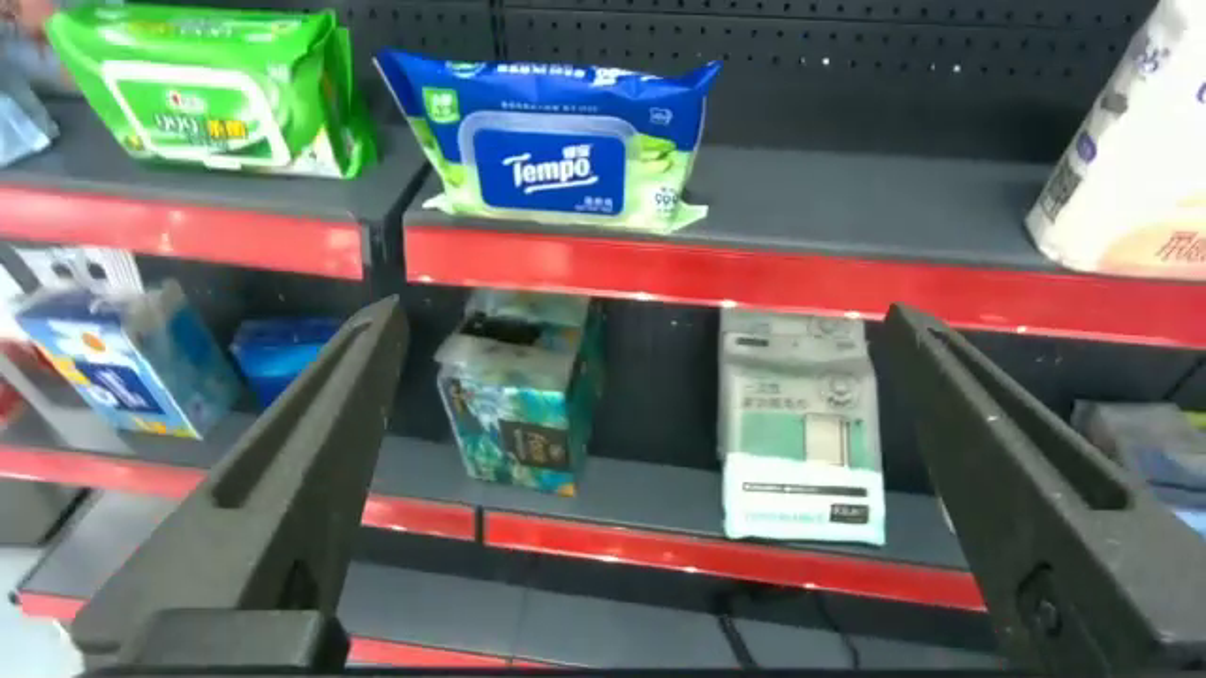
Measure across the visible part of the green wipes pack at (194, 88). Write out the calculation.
Actual span ≈ 19.5 cm
Edges: (77, 84), (352, 95)
Apparent span = √((352 − 77)² + (95 − 84)²) = 275 px
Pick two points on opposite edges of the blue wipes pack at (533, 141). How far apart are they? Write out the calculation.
Actual span ≈ 17.9 cm
Edges: (417, 137), (698, 148)
Apparent span = √((698 − 417)² + (148 − 137)²) = 281 px
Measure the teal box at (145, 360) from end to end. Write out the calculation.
Actual span ≈ 19.8 cm
Edges: (86, 290), (205, 431)
Apparent span = √((205 − 86)² + (431 − 290)²) = 185 px
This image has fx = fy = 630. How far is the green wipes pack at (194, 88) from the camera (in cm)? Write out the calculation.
Depth = focal length × actual span / apparent span = 630 × 19.5 / 275 = 44.7 cm
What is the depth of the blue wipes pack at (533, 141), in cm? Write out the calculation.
Depth = focal length × actual span / apparent span = 630 × 17.9 / 281 = 40.1 cm
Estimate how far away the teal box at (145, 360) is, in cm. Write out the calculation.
Depth = focal length × actual span / apparent span = 630 × 19.8 / 185 = 67.4 cm
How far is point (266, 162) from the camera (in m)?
0.45
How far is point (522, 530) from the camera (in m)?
0.70
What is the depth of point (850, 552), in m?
0.67
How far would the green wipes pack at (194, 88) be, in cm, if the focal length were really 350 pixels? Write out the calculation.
Depth = focal length × actual span / apparent span = 350 × 19.5 / 275 = 24.8 cm
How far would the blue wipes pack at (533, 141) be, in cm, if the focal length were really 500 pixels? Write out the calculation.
Depth = focal length × actual span / apparent span = 500 × 17.9 / 281 = 31.9 cm
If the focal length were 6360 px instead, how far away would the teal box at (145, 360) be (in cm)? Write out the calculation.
Depth = focal length × actual span / apparent span = 6360 × 19.8 / 185 = 680.7 cm
